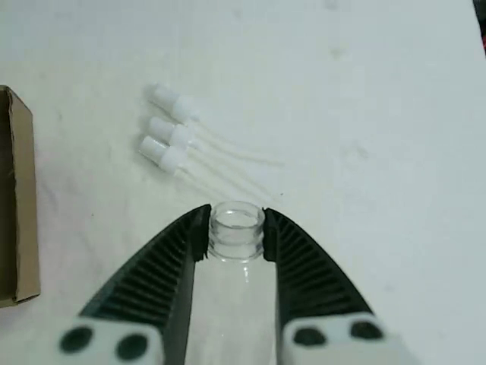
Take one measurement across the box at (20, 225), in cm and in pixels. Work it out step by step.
Actual size ≈ 15.8 cm
Opposite edges: (20, 99), (20, 303)
Size in the image = 303 - 99 = 204 px
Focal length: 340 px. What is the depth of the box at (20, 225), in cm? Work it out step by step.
Distance from the camera = focal length × actual size / size in the image = 340 × 15.8 / 204 = 26.3 cm
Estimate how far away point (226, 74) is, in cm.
35.7
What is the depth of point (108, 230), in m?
0.294
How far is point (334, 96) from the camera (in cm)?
38.2
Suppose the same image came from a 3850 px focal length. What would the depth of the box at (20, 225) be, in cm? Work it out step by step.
Distance from the camera = focal length × actual size / size in the image = 3850 × 15.8 / 204 = 298.2 cm
